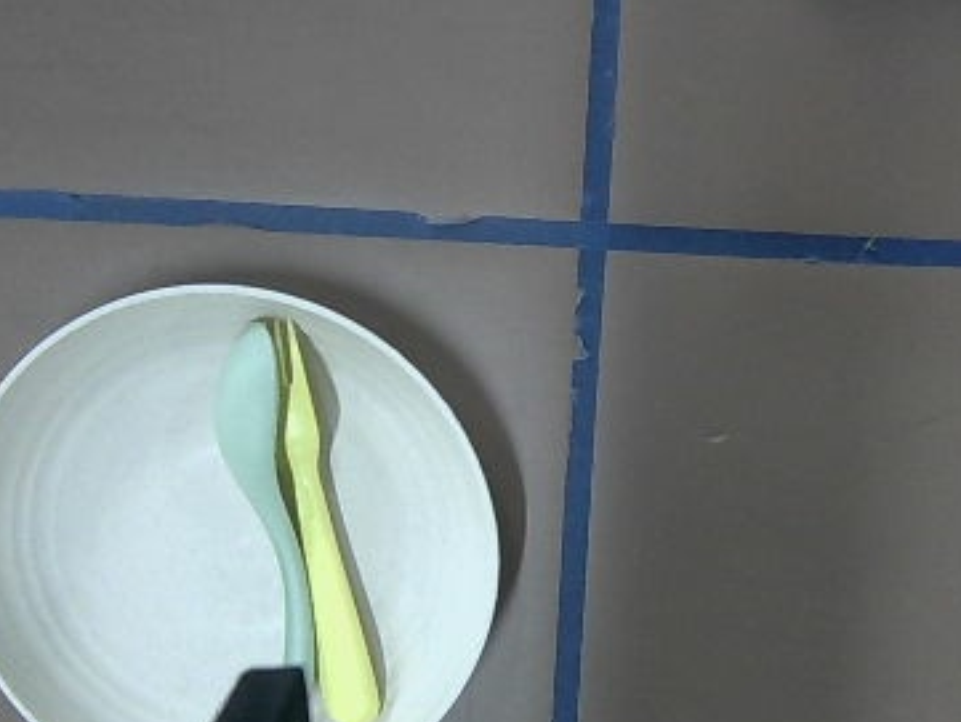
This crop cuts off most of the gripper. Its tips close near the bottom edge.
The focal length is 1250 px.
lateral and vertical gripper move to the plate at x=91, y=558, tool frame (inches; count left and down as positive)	(+8.3, +3.5)
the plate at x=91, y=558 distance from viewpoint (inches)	18.9
